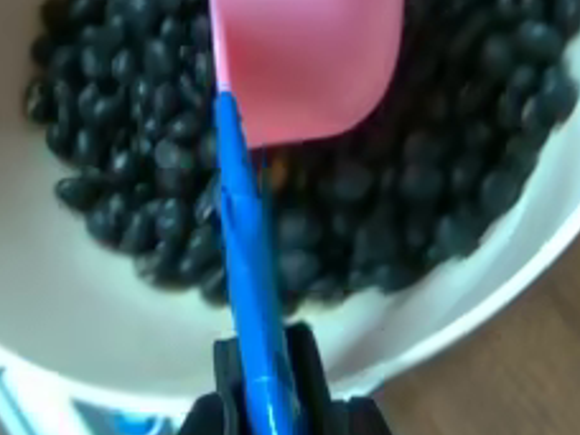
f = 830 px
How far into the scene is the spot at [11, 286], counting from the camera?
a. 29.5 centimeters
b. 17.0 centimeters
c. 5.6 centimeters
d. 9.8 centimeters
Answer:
b
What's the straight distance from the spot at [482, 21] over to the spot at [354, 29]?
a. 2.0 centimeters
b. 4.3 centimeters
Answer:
b
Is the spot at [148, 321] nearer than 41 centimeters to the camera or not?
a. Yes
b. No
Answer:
a
